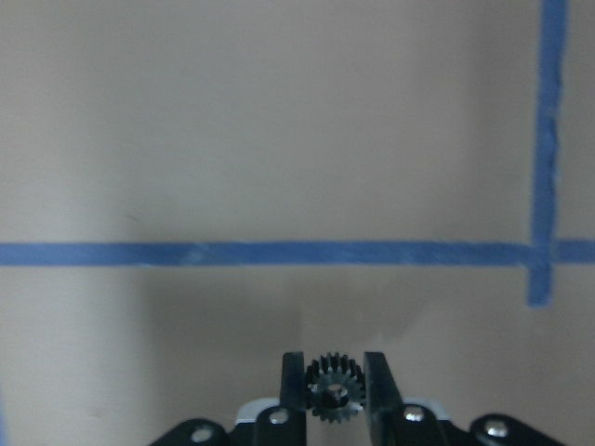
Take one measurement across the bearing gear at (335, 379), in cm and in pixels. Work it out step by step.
True size ≈ 2.2 cm
Endpoints: (335, 354), (335, 420)
Apparent size = 420 - 354 = 66 px
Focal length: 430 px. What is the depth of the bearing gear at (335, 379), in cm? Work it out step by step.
Depth = focal length × true size / apparent size = 430 × 2.2 / 66 = 14.3 cm
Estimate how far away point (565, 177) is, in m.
0.171
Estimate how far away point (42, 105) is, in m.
0.178
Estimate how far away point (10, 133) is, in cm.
18.1
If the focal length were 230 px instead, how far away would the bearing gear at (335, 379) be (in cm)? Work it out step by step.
Depth = focal length × true size / apparent size = 230 × 2.2 / 66 = 7.7 cm
